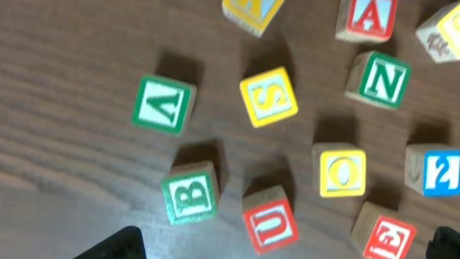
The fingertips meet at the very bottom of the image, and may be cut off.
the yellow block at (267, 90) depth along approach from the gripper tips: 0.139 meters
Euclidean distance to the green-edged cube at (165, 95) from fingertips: 0.149 meters
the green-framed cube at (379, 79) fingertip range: 0.161 meters
